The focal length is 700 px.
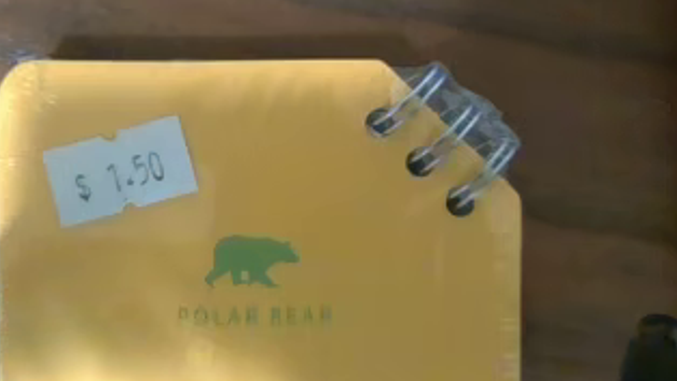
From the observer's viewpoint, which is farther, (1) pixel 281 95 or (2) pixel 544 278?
(2) pixel 544 278

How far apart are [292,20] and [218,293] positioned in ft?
0.153

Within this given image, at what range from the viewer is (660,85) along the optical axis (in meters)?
0.125

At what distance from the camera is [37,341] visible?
10.4cm

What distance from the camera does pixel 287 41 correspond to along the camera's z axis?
0.383ft

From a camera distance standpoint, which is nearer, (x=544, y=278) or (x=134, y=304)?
(x=134, y=304)

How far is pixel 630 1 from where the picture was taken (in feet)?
0.405

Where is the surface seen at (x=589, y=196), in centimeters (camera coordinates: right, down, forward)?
(4.3, 0.1, 12.5)

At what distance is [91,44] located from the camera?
113 mm

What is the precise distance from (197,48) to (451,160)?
0.046 m

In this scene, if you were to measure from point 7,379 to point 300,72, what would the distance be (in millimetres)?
64

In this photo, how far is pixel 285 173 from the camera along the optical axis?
10.6 centimetres

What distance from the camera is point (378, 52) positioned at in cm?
11.9

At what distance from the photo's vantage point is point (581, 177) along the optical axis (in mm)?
125

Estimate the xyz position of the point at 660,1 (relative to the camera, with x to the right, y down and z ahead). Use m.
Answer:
(0.056, -0.033, 0.124)

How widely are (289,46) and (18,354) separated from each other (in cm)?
6.5

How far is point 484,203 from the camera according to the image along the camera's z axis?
11.0 centimetres

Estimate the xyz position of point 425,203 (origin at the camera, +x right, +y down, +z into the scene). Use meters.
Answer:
(0.013, 0.002, 0.109)

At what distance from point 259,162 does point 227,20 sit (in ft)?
0.089

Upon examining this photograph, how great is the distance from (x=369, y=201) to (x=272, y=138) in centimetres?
1.7

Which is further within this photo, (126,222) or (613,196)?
(613,196)
